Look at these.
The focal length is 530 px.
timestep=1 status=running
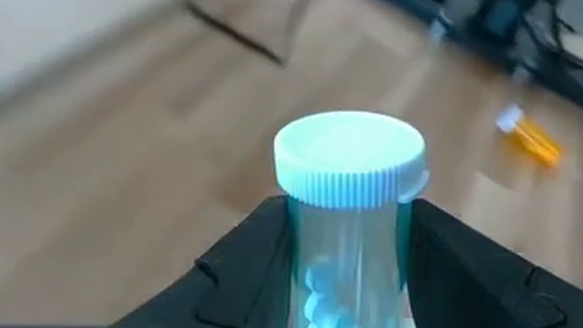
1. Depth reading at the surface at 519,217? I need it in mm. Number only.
441
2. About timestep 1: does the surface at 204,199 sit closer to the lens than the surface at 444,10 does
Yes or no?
yes
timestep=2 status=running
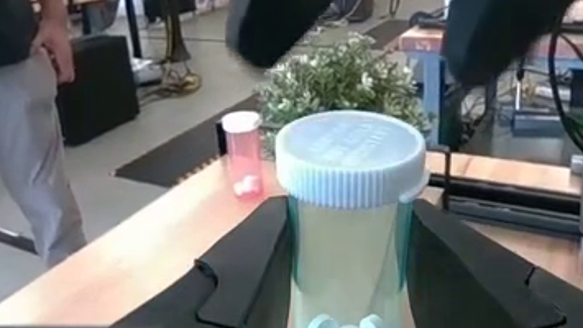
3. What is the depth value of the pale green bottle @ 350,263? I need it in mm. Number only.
103
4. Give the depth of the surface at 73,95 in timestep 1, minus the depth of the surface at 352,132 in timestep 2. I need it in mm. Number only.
288
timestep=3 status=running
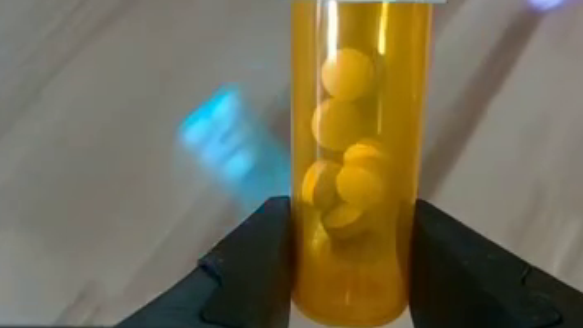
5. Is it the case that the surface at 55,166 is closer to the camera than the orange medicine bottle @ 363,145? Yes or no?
no
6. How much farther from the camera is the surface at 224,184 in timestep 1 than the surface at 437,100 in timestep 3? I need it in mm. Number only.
128
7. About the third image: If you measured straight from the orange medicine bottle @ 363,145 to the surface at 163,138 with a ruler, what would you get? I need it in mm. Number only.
128
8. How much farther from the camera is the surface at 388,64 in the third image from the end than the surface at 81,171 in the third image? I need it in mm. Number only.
348
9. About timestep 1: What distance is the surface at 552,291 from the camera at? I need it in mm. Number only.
68
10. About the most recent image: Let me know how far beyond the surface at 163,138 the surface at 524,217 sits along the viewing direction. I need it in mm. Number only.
70
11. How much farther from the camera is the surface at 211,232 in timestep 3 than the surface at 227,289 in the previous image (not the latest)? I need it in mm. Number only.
140
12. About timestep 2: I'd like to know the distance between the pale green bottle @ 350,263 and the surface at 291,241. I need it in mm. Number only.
12
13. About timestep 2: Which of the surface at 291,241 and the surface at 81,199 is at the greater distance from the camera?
surface at 81,199
